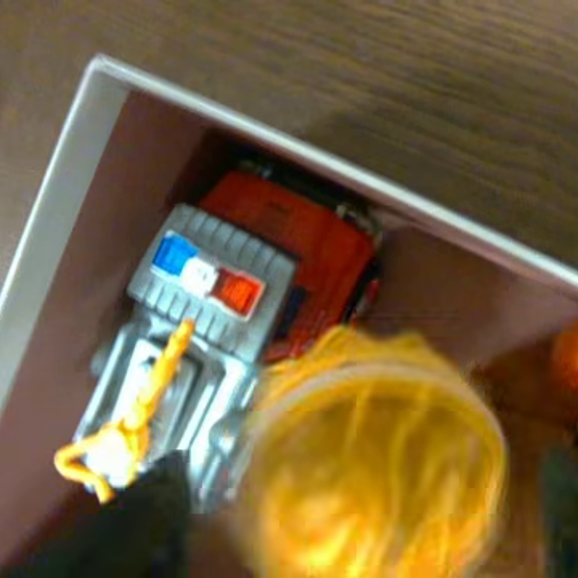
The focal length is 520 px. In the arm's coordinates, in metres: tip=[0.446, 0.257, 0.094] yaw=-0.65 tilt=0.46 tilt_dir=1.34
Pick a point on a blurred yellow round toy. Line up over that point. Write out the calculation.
Blurred yellow round toy: pixel (373, 458)
Spot straight below the gripper: (377, 430)
Offset right in the image: about 0.000 m
Offset up in the image: about -0.006 m
Image right, in the arm's axes = (cos(yaw), sin(yaw)) = (cos(-0.65), sin(-0.65)) = (0.796, -0.605)
Image up, in the arm's axes = (-sin(yaw), cos(yaw)) = (0.605, 0.796)
Move = offset right * image right + offset up * image up = 0.000 * (0.796, -0.605) + (-0.006) * (0.605, 0.796) = (-0.004, -0.005) m
Goal = tip + move = (0.446, 0.257) + (-0.004, -0.005) = (0.442, 0.252) m
Distance to move = sqrt((-0.004)^2 + (-0.005)^2) = 0.006 m
Lined up before the move (within 0.02 m)? 0.006 < 0.02, so yes
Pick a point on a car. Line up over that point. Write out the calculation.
Car: pixel (251, 305)
Spot straight below the gripper: (377, 430)
Offset right in the image: about -0.033 m
Offset up in the image: about 0.029 m
Image right, in the arm's axes = (cos(yaw), sin(yaw)) = (cos(-0.65), sin(-0.65)) = (0.796, -0.605)
Image up, in the arm's axes = (-sin(yaw), cos(yaw)) = (0.605, 0.796)
Move = offset right * image right + offset up * image up = -0.033 * (0.796, -0.605) + 0.029 * (0.605, 0.796) = (-0.009, 0.043) m
Goal = tip + move = (0.446, 0.257) + (-0.009, 0.043) = (0.437, 0.300) m
Distance to move = sqrt((-0.009)^2 + 0.043^2) = 0.044 m
Lined up before the move (within 0.02 m)? 0.044 >= 0.02, so no
